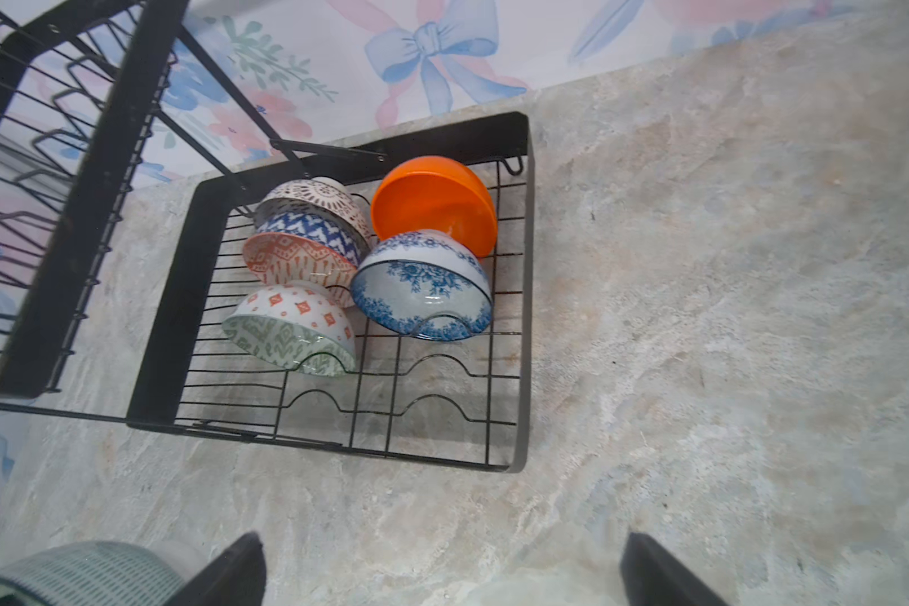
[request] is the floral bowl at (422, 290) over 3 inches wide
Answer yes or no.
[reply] yes
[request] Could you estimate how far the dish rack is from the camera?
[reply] Depth: 14.3 inches.
